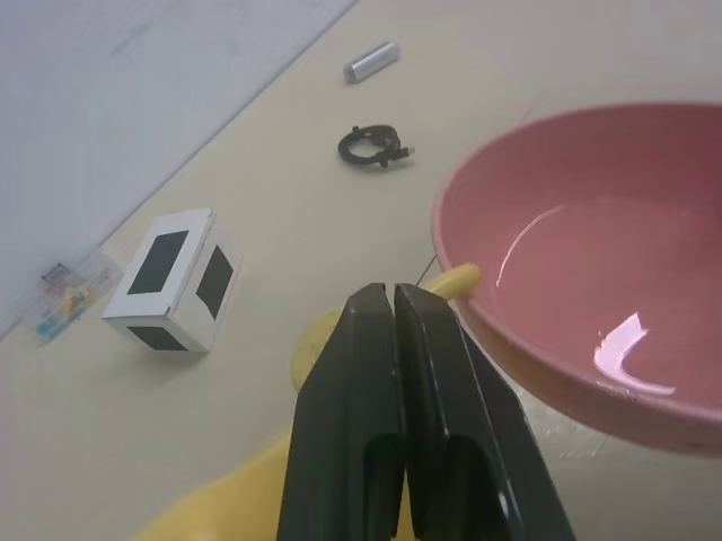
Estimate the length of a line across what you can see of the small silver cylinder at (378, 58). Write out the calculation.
True size ≈ 8.3 cm
Edges: (345, 77), (398, 47)
Apparent size = √((398 − 345)² + (77 − 47)²) = 61 px
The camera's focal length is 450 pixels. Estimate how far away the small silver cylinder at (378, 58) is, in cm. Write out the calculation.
Distance = focal length × true size ÷ apparent size = 450 × 8.3 ÷ 61 = 61.2 cm
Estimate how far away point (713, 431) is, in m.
0.104
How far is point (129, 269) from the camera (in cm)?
39.7
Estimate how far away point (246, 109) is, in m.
0.683
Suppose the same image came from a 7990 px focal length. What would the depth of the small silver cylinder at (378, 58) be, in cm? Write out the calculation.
Distance = focal length × true size ÷ apparent size = 7990 × 8.3 ÷ 61 = 1087.2 cm
